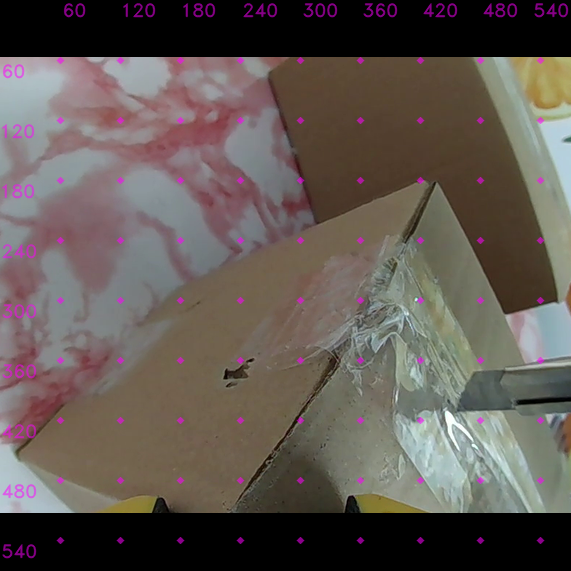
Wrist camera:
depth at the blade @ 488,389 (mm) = 125
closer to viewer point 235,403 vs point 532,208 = point 235,403
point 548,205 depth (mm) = 282
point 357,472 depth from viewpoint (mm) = 99
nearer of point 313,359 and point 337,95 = point 313,359
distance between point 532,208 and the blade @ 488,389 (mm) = 179
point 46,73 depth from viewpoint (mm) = 240
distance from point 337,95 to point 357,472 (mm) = 294
